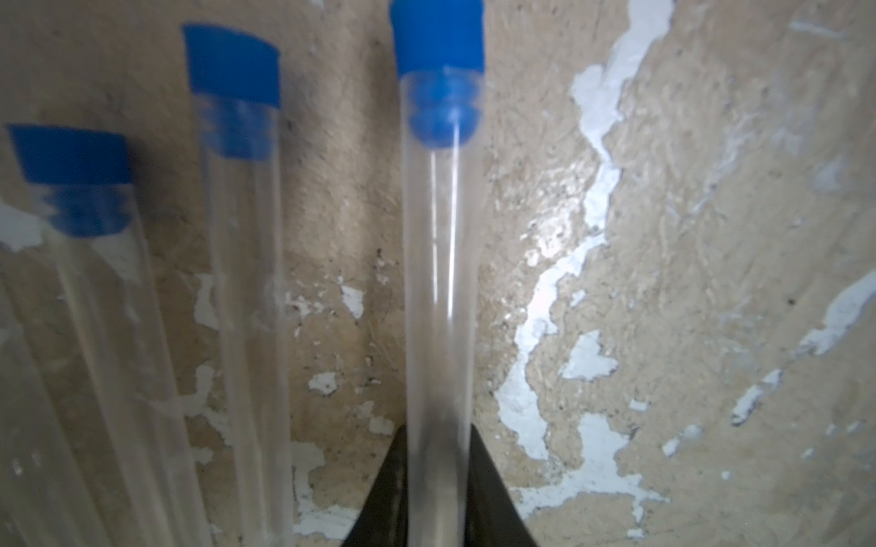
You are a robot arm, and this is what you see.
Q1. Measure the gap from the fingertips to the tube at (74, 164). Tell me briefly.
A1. Approximately 10.6 centimeters.

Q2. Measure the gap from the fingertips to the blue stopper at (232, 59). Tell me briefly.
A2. Approximately 10.2 centimeters.

